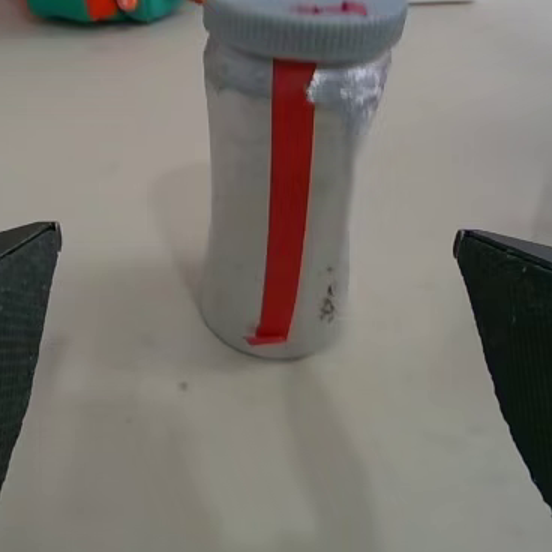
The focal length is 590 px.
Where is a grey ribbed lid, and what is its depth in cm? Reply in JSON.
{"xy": [297, 11], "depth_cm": 13.3}
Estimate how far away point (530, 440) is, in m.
0.078
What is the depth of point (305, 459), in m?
0.162
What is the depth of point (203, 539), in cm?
14.4
